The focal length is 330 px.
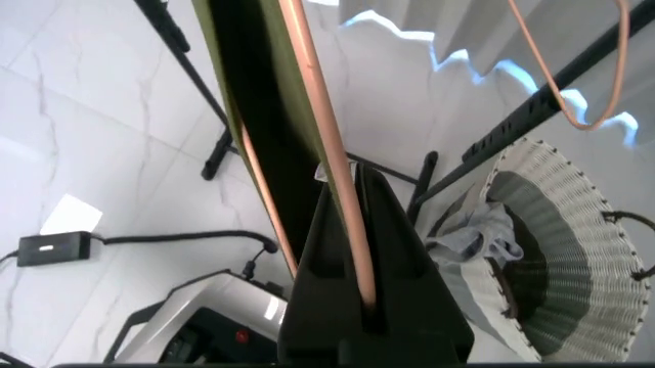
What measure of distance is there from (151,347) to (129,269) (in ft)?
1.26

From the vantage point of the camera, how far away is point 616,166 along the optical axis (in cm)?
118.5

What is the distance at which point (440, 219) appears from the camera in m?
1.06

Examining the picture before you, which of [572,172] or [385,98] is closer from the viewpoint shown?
[572,172]

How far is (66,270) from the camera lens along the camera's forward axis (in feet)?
3.51

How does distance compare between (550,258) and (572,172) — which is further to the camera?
(550,258)

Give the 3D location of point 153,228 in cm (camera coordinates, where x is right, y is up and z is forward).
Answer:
(-59.0, -15.4, 112.4)

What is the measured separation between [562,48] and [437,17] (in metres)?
0.42

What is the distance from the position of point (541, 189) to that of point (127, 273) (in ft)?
4.14

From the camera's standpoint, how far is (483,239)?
1.910 feet

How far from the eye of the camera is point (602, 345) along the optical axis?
684 millimetres

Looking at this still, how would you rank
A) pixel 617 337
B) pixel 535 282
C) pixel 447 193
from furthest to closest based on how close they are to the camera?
pixel 447 193, pixel 535 282, pixel 617 337

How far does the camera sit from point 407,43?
4.276 feet

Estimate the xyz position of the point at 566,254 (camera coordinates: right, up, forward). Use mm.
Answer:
(639, -187, 867)

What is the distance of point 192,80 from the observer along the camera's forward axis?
2.882ft

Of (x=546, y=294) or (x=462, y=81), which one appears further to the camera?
(x=462, y=81)

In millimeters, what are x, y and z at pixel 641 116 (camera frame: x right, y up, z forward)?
(1091, 233, 1128)

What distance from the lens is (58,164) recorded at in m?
1.17

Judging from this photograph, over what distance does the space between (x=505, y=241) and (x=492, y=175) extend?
147 mm

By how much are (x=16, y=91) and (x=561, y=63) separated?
1975 millimetres

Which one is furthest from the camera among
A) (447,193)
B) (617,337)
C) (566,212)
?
(447,193)

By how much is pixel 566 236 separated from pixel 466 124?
1.711 feet

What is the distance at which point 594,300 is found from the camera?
77.1cm
